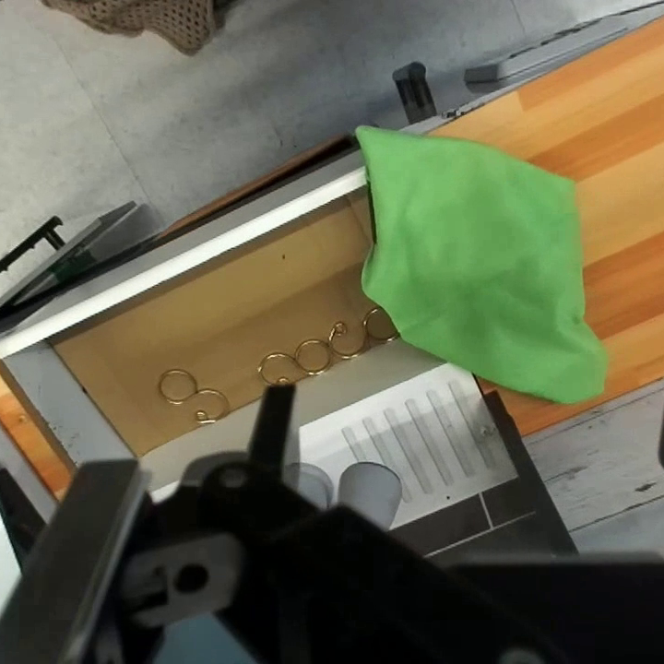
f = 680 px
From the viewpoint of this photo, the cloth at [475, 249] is 48.7 cm away.
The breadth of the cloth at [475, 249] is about 16.6 cm.
